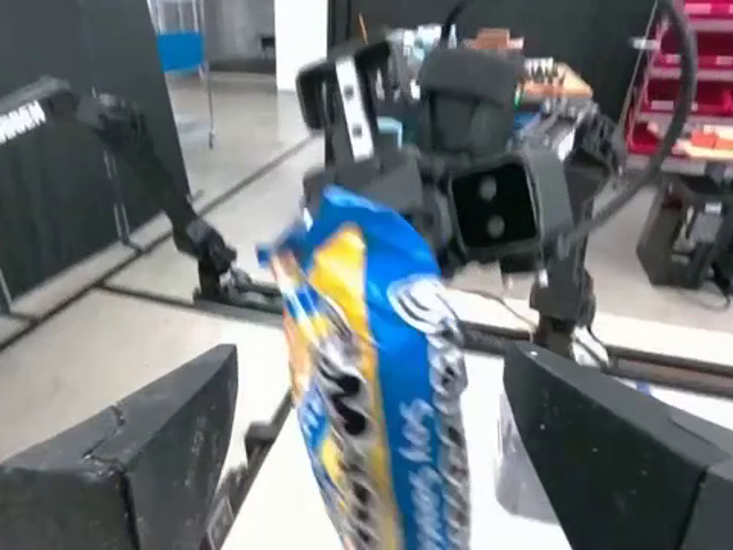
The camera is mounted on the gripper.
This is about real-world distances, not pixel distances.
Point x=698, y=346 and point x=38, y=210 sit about 265.2 cm from each other.
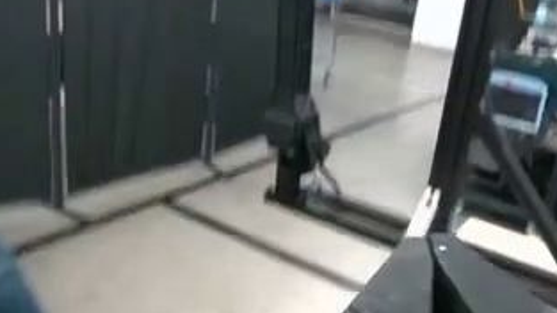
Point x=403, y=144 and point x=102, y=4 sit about 202.0 cm from each other.
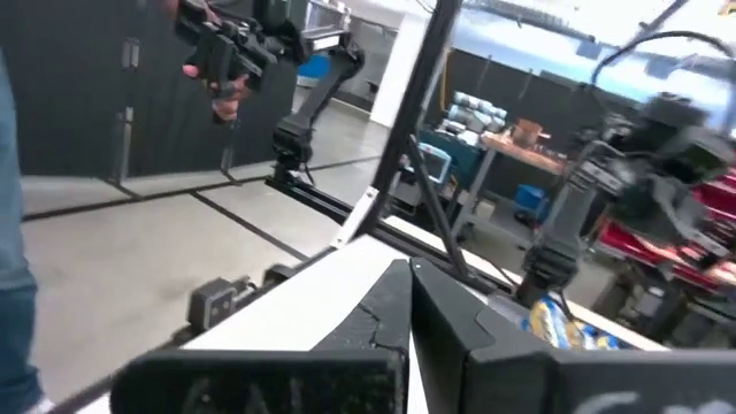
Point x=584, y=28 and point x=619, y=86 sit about 76.9 cm from each other.
